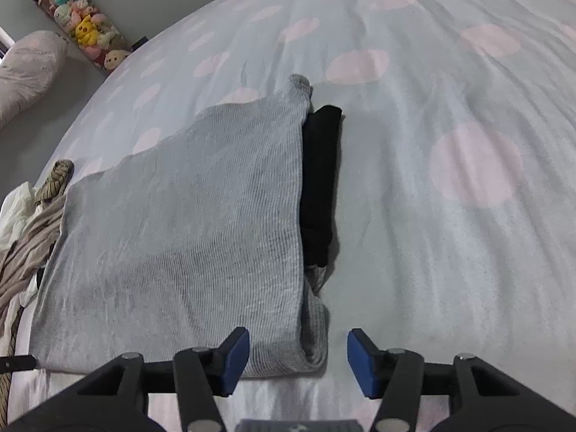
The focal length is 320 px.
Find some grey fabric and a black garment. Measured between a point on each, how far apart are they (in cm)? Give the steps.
Grey fabric: at (156, 271), depth ~ 25.0 cm
Black garment: at (322, 124), depth ~ 24.2 cm
Offset in the image plane ~ 18.2 cm
Depth offset = 25.0 - 24.2 = 0.8 cm
Straight-line distance = sqrt(offset in the image plane**2 + depth offset**2) = sqrt(18.2**2 + 0.8**2) = 18.2 cm
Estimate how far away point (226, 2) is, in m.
0.690
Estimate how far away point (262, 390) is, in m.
0.172
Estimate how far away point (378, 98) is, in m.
0.244
